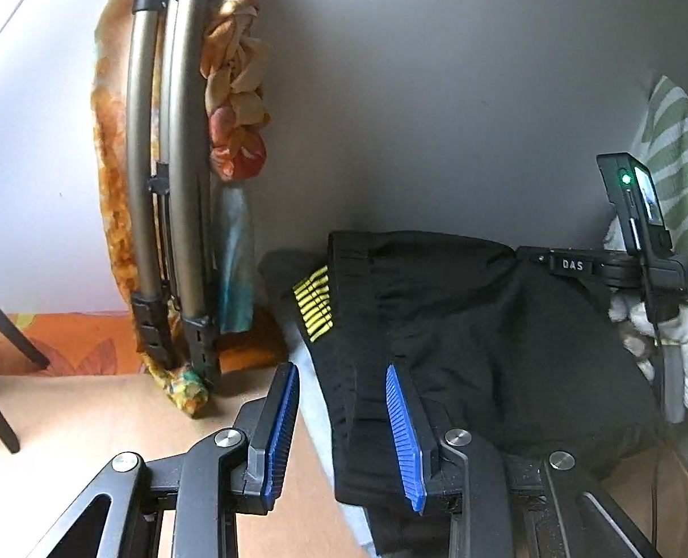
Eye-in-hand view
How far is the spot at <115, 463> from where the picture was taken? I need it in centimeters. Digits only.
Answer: 6.0
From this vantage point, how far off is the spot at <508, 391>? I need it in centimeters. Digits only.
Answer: 16.8
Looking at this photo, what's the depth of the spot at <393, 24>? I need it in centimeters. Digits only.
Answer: 20.1
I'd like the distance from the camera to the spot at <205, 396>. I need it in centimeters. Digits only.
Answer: 21.2
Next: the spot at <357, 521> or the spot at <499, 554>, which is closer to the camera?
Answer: spot at <499, 554>
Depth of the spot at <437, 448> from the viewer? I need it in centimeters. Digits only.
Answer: 7.0
